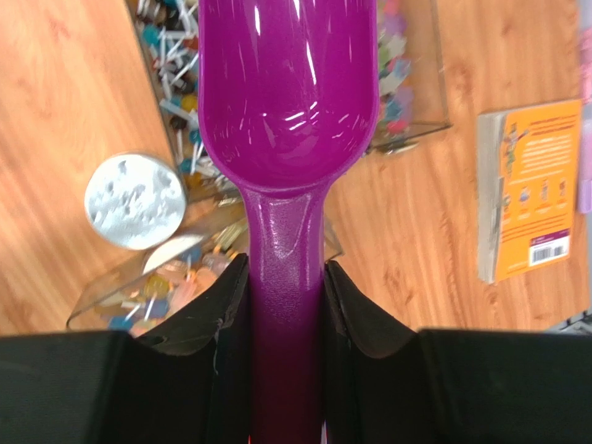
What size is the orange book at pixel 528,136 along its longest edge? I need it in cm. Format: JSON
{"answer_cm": 19.5}
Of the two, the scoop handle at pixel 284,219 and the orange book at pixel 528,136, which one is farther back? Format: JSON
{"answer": "orange book"}
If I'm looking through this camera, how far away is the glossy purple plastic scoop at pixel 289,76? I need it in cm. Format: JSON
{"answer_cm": 12.0}
